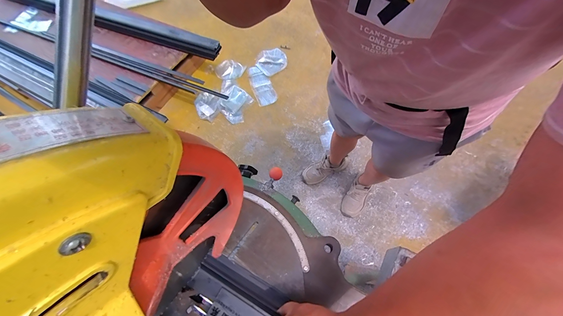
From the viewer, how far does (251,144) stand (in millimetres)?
1441

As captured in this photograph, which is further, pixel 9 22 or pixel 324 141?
pixel 9 22

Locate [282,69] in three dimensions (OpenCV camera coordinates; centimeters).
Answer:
(0.4, -62.7, 169.8)

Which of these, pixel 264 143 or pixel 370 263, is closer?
pixel 370 263

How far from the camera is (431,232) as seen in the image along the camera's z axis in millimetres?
1165

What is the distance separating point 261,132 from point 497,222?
1.345 m

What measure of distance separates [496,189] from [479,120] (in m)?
1.113

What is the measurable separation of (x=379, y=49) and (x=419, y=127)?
27.5 centimetres

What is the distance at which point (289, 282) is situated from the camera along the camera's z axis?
0.428 meters

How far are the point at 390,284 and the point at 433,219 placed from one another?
46.06 inches

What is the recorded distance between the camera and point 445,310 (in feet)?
0.607

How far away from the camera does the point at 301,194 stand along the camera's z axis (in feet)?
4.208

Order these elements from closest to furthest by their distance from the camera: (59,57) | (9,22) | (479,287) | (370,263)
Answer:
(59,57) < (479,287) < (370,263) < (9,22)

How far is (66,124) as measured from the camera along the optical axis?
10.7 cm

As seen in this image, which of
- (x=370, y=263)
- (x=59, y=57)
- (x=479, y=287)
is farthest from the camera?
(x=370, y=263)

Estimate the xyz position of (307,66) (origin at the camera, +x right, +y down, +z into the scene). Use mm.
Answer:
(182, -653, 1698)

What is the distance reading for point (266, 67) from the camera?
1703 mm

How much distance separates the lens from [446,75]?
26.0 centimetres

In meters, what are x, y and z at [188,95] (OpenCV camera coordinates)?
(-0.635, -0.429, 1.631)

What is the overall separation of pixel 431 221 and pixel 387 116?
0.975 metres

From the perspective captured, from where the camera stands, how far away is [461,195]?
124.9 centimetres

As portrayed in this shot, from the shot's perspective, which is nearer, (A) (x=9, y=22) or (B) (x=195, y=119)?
(B) (x=195, y=119)

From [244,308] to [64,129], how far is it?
11.92 inches
